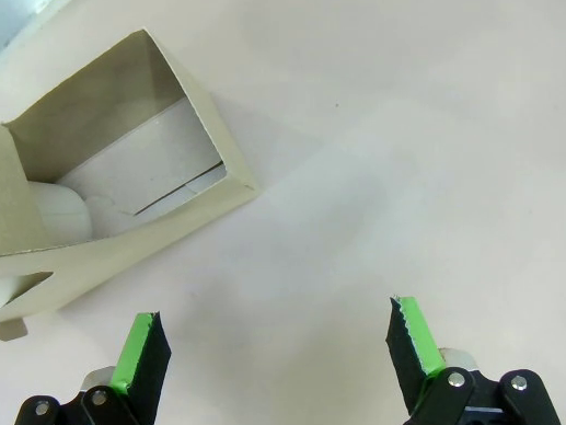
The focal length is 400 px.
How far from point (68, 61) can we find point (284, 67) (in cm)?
17.5

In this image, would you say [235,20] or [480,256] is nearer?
[480,256]

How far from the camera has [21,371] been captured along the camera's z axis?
0.256 meters

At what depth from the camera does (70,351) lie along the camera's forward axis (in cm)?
25.2

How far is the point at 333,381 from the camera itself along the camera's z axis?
23.2cm

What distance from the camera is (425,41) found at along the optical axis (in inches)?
9.48

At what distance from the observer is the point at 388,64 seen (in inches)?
9.55

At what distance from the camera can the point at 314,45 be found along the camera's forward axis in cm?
24.9

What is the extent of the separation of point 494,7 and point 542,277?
0.639 feet

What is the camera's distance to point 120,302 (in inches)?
9.86

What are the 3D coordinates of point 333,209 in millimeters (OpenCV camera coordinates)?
(31, -2, 240)

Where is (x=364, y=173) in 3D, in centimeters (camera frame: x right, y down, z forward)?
(5.0, -2.4, 23.9)

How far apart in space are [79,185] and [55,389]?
160 millimetres

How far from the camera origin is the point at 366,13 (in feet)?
0.809

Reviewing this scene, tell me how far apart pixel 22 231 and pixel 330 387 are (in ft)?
0.637

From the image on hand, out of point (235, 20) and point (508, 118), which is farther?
point (235, 20)

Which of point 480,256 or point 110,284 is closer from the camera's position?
point 480,256

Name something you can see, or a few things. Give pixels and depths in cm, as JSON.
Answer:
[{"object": "carrier", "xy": [85, 194], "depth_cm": 25.8}]
